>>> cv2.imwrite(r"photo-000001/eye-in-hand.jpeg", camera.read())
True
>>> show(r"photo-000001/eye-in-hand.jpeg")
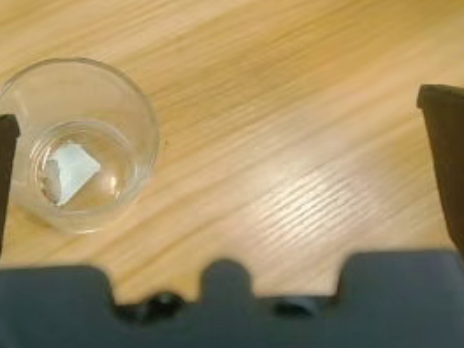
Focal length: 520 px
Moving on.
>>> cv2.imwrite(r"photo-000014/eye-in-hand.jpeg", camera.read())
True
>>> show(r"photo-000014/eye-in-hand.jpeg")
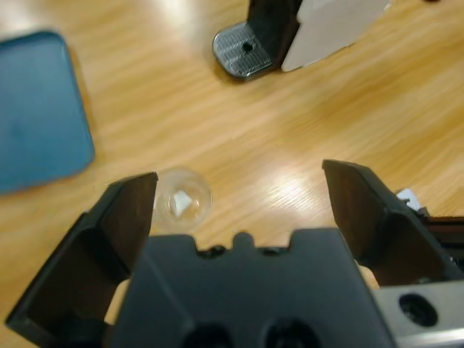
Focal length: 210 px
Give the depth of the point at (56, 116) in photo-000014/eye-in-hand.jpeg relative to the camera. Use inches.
Roughly 11.9 inches.
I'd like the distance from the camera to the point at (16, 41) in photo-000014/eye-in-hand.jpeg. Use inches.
It's 11.9 inches away.
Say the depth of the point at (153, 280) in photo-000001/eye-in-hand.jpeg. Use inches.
It's about 11.6 inches away.
